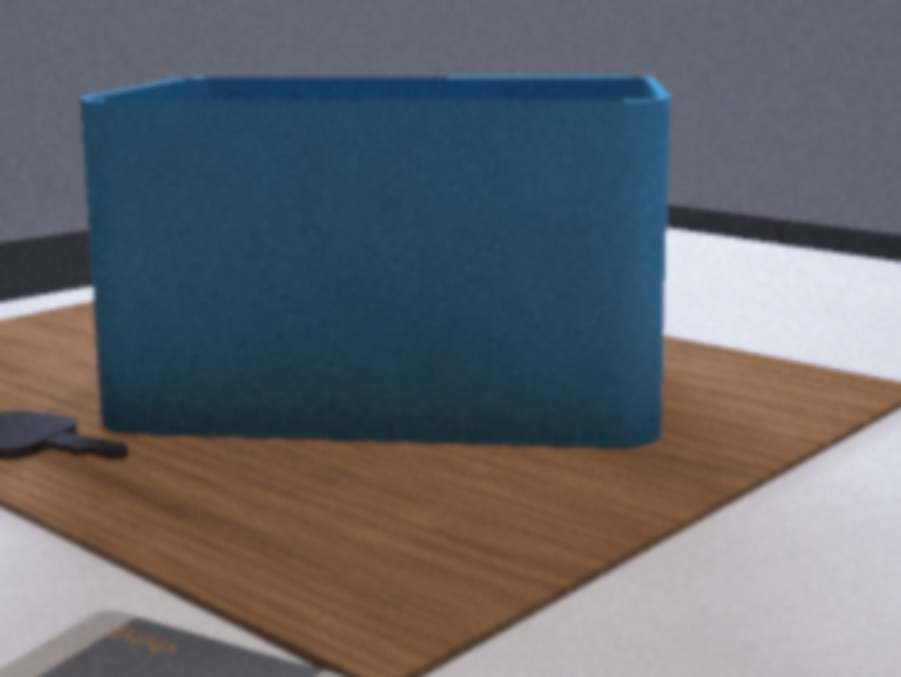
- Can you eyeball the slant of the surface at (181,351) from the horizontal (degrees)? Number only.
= 90
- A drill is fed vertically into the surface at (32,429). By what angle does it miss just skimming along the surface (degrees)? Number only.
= 88
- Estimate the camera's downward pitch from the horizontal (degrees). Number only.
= 15
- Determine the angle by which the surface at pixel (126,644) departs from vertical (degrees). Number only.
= 90
